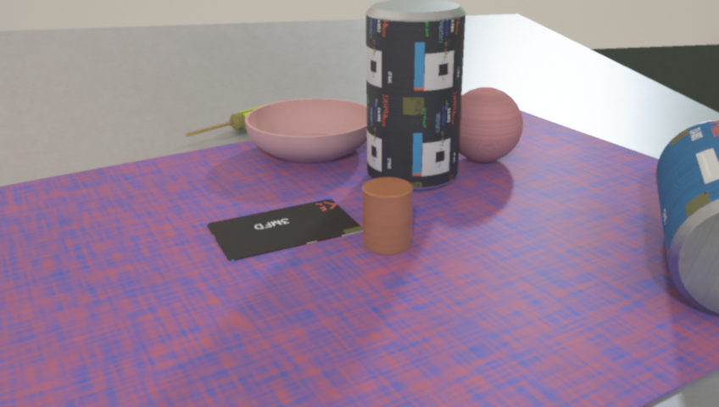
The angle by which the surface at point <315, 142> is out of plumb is 7°.
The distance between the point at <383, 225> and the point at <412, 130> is 9.4 cm.
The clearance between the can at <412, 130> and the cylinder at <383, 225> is 6.1 cm.
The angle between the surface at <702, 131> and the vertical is 66°.
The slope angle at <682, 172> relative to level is 53°.
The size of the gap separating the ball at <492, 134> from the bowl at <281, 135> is 5.7 cm.
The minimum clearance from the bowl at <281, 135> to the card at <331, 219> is 5.6 cm.
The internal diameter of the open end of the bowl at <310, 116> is 10.0 cm.
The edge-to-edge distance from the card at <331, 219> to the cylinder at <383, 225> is 0.8 cm.
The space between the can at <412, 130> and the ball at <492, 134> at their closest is 0.4 cm.
